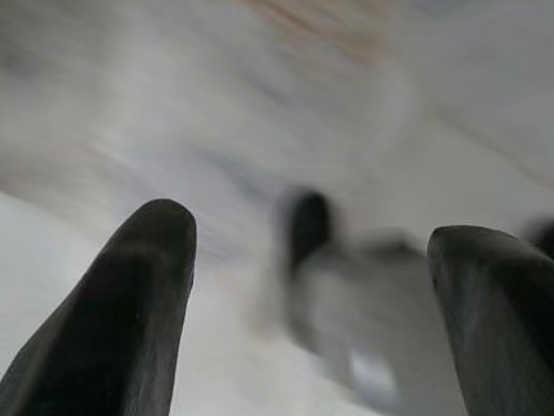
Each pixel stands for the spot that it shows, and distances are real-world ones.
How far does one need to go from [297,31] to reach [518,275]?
59.1 cm

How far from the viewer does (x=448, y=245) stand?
0.097 m

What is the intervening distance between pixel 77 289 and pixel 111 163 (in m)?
0.592

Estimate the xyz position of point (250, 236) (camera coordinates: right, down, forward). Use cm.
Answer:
(-3.3, 3.5, 63.9)

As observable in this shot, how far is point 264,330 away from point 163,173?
231 millimetres

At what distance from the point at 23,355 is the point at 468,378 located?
68 millimetres

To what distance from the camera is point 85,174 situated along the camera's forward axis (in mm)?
633

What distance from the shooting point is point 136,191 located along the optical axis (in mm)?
631

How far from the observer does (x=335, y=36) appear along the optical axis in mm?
626

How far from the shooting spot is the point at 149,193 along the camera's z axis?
0.631m

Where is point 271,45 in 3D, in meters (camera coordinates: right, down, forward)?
(-0.006, -0.195, 0.622)

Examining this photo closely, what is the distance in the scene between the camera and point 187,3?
24.30 inches

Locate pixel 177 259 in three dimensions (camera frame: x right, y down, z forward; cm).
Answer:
(-1.6, 0.8, 8.6)

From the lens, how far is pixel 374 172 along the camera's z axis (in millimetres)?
640

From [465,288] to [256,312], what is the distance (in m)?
0.576

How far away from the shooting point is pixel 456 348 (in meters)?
0.093

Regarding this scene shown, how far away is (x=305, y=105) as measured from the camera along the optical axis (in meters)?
0.629
